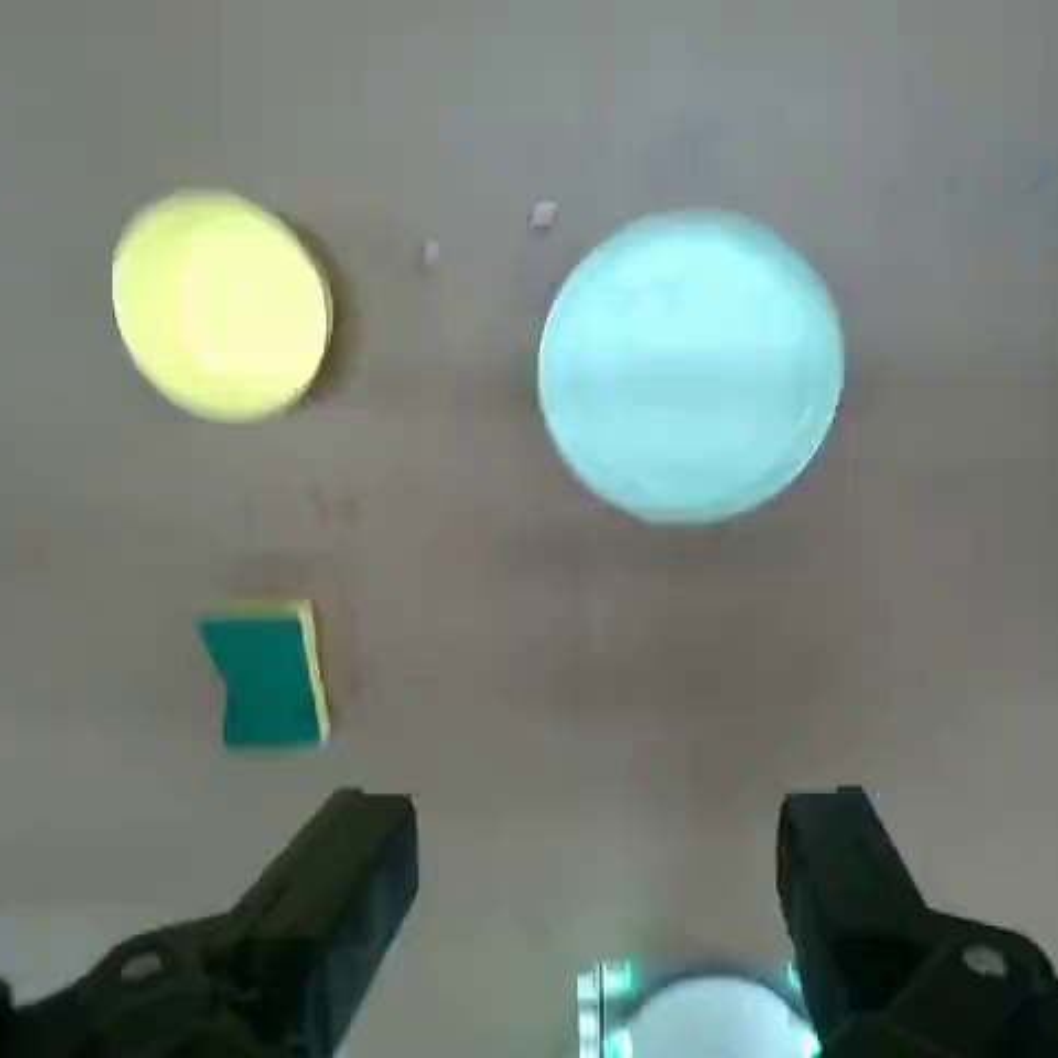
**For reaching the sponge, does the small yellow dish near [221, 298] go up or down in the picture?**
Down

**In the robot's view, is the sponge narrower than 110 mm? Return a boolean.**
True

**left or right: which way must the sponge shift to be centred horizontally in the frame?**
Right

